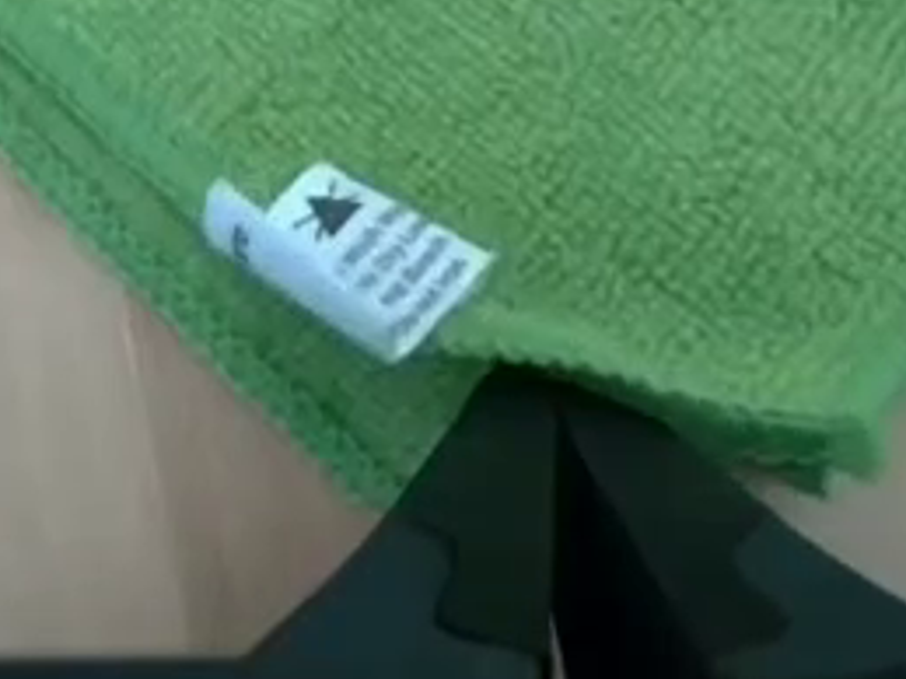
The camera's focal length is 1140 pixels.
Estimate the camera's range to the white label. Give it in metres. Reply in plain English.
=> Around 0.105 m.
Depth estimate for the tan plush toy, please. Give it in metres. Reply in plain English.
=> I don't see any tan plush toy in this image.
